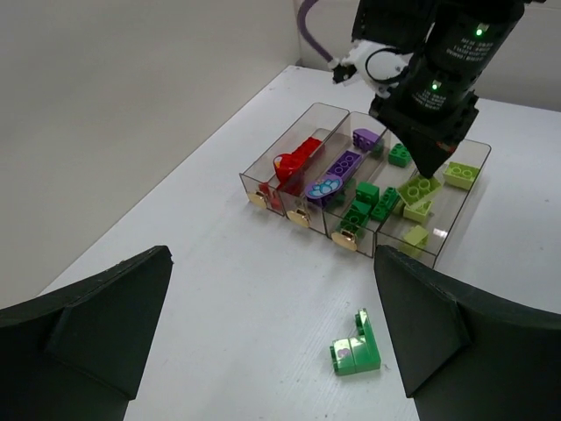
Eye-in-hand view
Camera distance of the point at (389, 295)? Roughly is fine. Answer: about 129 millimetres
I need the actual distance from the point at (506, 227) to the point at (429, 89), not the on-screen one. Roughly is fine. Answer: about 283 millimetres
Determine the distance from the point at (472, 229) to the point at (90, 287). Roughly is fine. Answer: about 512 millimetres
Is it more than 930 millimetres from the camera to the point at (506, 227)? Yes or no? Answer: no
